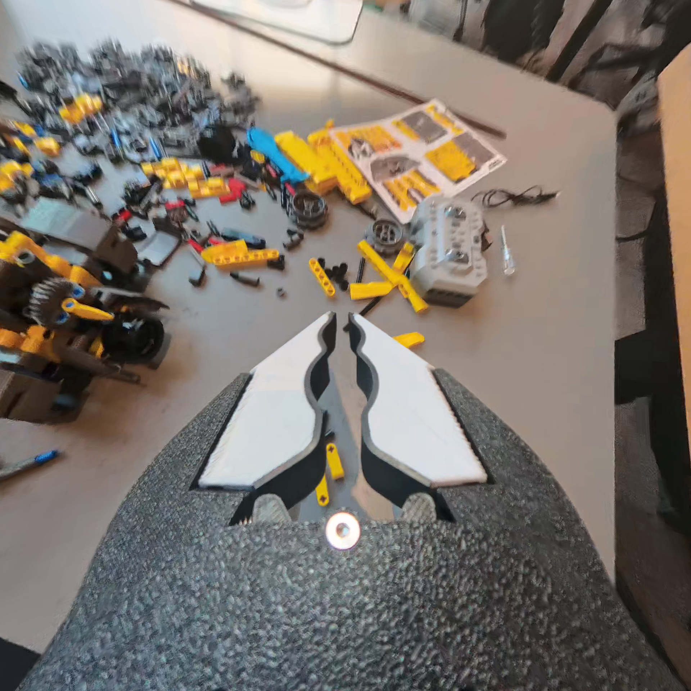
1. how far the model at column 63, row 317 from the battery box at column 450, row 247
Measure in centimeters. Round it. Just the number.
27
2. Tell me the distance from the camera to the model at column 63, row 317. Measure in centimeters. Round it. Just the number.
16
3. With the battery box at column 450, row 247 as zero, what's the depth of the surface at column 252, row 149? Measure in centimeters. Round it. Just the number.
5
4. From this vantage point, how far off is the surface at column 495, row 113? Measure in centimeters. Round it. Just the number.
39
5. The surface at column 644, row 84 and the surface at column 335, row 294: which of them is farther from the lens?
surface at column 644, row 84
6. Please tell me the depth of the surface at column 416, row 287 as seen from the camera. Measure in centimeters. Round it. Just the number.
26
